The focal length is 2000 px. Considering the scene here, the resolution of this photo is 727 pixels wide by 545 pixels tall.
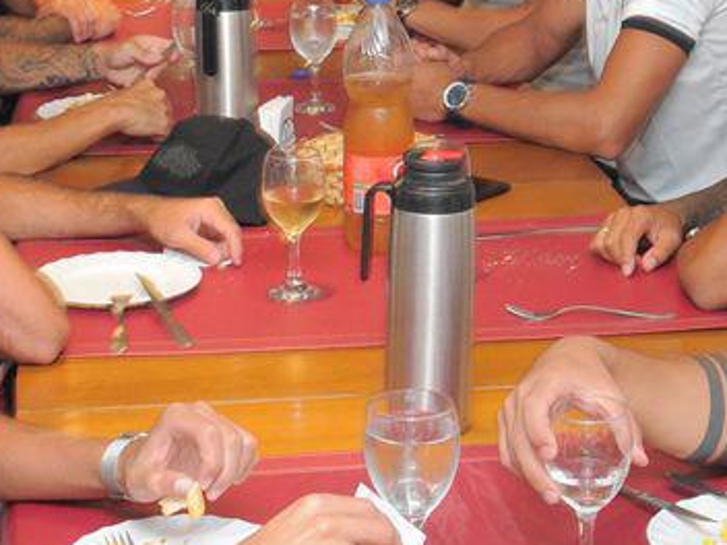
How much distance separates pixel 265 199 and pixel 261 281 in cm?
17

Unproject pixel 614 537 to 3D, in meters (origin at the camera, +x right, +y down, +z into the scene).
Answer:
(0.25, 0.26, 1.98)

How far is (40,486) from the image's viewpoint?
2.09 meters

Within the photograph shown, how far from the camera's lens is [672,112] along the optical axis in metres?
3.74

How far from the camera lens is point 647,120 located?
12.0ft

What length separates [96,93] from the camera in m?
3.82

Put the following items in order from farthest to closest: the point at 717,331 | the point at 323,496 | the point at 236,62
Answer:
the point at 236,62 → the point at 717,331 → the point at 323,496

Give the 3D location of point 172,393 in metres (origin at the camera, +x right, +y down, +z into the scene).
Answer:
(-0.23, 0.14, 2.36)

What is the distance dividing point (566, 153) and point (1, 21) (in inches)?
62.4

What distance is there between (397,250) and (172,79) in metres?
1.75

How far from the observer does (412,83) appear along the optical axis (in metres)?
3.51

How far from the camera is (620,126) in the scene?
3.41 m

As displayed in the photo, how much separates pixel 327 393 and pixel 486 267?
1.67 feet

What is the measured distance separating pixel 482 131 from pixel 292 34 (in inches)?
16.2

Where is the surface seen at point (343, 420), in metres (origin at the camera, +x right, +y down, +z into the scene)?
(-0.02, 0.17, 2.26)

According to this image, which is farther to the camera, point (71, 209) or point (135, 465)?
point (71, 209)

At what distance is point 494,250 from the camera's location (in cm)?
284

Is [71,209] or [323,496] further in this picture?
[71,209]

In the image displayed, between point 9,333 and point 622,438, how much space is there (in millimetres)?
876

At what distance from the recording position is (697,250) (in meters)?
2.70

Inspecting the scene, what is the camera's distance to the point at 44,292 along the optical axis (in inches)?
96.3

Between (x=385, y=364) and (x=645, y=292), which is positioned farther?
(x=645, y=292)

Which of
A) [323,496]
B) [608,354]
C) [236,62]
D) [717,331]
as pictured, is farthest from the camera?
[236,62]
